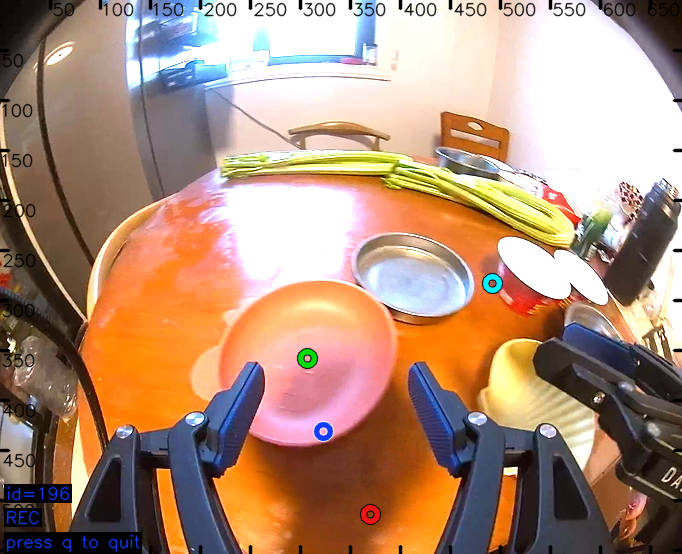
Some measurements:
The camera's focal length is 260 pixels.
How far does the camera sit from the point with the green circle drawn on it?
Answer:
21.4 cm.
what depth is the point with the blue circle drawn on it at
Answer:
15.9 cm.
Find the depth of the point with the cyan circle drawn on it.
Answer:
29.9 cm.
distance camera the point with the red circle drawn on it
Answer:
13.4 cm.
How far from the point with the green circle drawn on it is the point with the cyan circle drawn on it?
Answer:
25.2 cm.
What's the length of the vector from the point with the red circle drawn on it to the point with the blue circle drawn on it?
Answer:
7.4 cm.
